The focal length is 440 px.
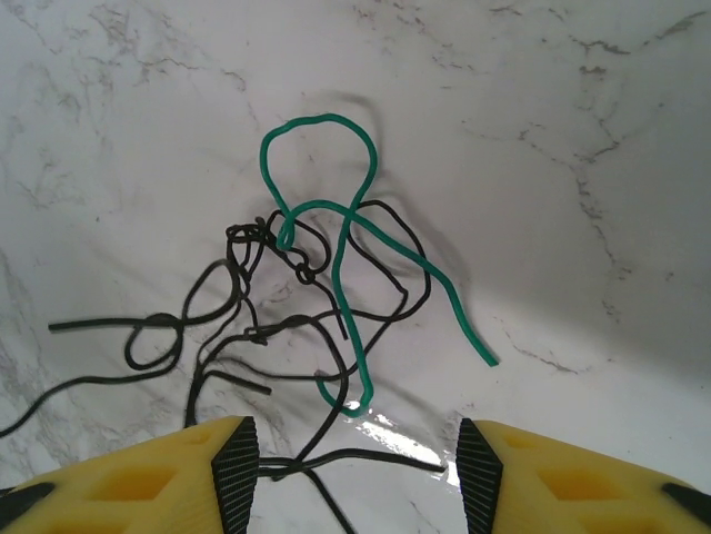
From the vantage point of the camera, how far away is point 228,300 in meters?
0.198

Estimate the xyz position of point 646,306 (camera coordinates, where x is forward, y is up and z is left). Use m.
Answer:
(0.120, -0.010, -0.080)

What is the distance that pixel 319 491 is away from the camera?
6.93 inches

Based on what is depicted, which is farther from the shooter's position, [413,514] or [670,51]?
[413,514]

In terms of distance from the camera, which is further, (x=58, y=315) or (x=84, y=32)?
(x=58, y=315)

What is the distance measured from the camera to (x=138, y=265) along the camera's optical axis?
0.751 feet

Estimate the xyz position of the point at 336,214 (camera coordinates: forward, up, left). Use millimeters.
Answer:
(169, 22, 8)

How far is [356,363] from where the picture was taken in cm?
16.6

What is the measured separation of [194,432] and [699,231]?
0.131 meters

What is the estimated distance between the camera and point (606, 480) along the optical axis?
0.215 ft

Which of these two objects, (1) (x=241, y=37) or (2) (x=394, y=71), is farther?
(1) (x=241, y=37)

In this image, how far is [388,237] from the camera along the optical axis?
0.156 m

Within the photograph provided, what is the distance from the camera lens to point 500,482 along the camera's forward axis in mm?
68

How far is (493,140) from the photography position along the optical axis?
139mm

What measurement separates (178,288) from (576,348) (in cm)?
17.5

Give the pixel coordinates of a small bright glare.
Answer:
(406, 444)

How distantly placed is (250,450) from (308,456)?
9.8 cm
